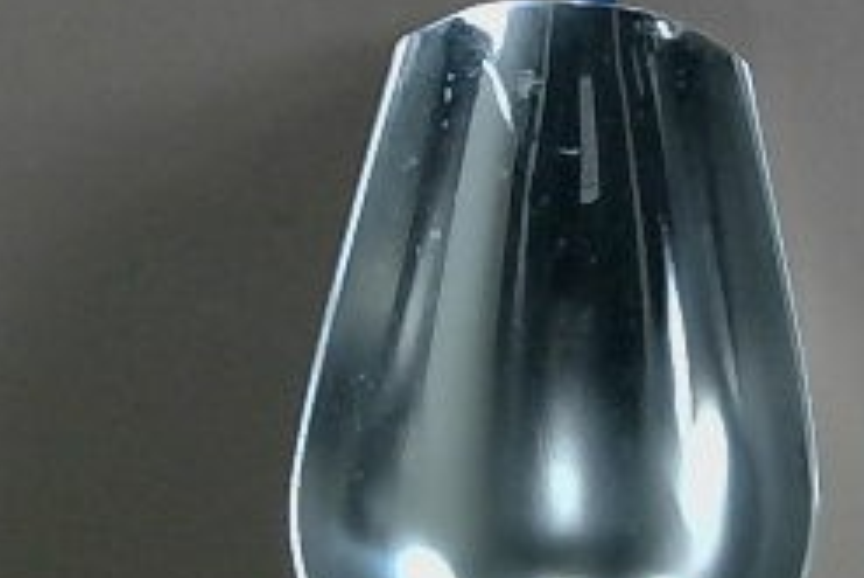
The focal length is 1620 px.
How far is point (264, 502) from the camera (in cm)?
33.9
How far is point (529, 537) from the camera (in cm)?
31.0
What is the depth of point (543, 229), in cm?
31.7
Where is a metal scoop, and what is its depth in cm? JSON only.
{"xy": [554, 474], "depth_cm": 31.1}
